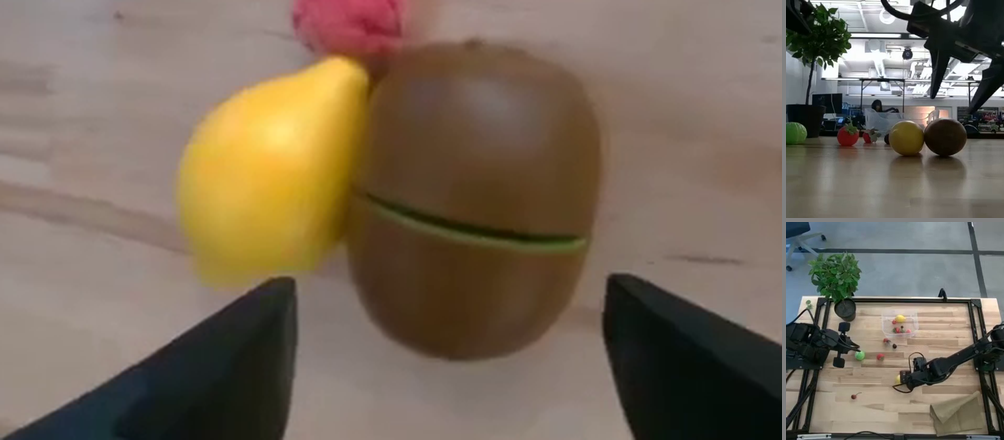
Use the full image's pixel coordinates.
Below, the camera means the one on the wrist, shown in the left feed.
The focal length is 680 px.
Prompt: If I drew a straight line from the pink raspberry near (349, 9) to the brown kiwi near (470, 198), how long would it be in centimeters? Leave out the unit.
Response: 5.4

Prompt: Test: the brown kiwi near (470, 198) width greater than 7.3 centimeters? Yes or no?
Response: No.

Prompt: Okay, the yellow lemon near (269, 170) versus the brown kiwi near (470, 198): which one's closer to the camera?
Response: brown kiwi

